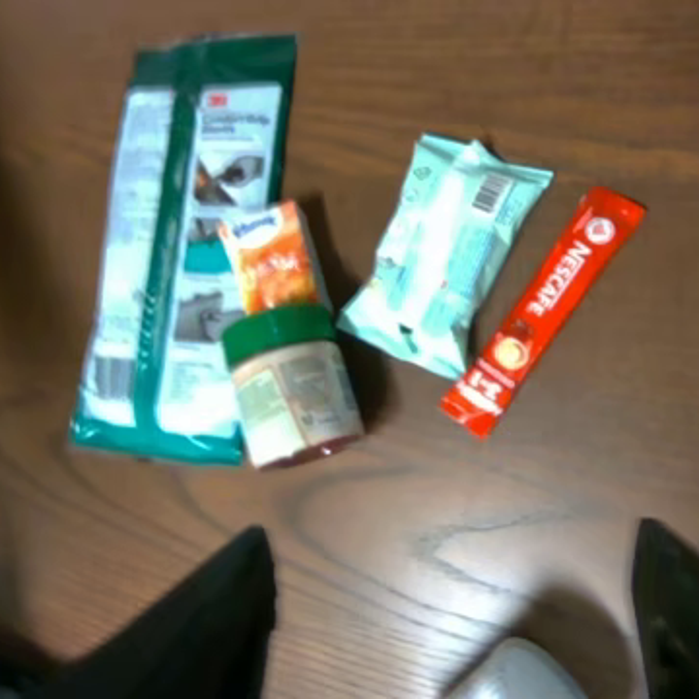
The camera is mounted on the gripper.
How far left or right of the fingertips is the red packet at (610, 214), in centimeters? I'd say 9.1 centimeters to the right.
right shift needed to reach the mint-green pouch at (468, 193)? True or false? true
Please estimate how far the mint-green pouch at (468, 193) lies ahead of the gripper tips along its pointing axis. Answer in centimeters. 29.0 centimeters from the fingertips.
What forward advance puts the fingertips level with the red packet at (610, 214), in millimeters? Looks like 276 millimeters.
